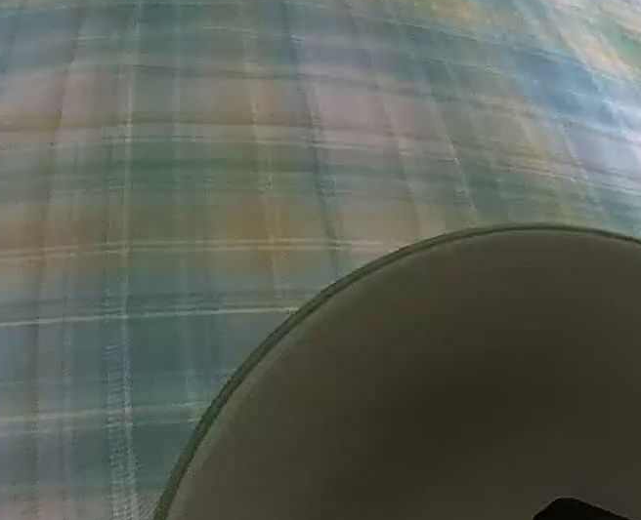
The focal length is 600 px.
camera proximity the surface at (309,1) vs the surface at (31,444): The surface at (31,444)
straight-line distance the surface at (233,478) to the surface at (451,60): 11 inches
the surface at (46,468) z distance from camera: 5 inches
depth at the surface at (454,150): 10 inches
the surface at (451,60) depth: 11 inches
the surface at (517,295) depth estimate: 3 inches
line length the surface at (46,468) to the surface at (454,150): 8 inches
